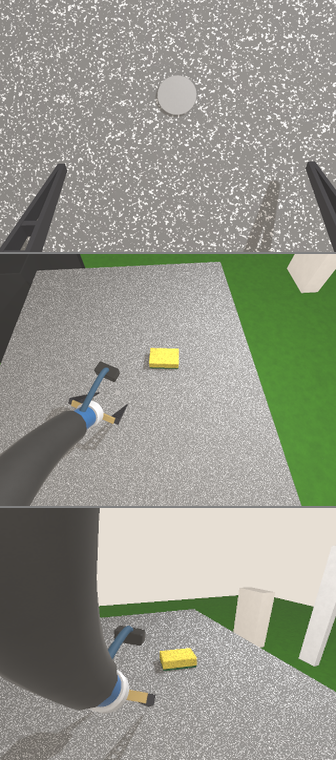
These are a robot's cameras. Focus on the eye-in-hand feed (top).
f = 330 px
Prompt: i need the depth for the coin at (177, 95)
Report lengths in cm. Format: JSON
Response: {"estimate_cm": 15.5}

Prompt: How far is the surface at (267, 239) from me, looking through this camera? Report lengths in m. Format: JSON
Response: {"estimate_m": 0.152}

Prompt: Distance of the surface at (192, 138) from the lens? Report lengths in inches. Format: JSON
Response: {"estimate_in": 6.1}

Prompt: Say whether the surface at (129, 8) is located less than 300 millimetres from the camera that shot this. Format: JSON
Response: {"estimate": true}

